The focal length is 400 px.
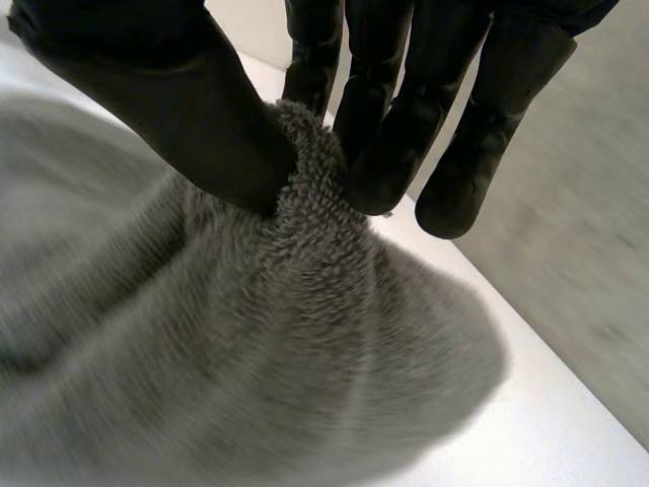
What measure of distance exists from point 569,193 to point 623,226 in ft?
0.252

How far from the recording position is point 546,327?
0.565m

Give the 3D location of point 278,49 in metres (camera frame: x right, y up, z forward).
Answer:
(-0.091, 0.410, 0.855)

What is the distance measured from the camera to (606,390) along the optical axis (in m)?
0.516

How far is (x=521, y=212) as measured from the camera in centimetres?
59.0

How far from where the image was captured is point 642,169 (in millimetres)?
498

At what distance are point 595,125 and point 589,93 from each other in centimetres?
4.5

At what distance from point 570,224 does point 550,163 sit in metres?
0.091

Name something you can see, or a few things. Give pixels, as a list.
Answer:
- towel [234,355]

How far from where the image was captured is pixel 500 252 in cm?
60.9

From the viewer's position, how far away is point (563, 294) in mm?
552

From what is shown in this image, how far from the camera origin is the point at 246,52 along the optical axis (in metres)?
0.828

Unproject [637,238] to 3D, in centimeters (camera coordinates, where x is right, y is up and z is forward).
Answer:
(40.0, 0.2, 50.0)

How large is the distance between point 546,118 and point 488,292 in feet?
0.869

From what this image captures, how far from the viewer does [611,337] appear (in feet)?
1.689
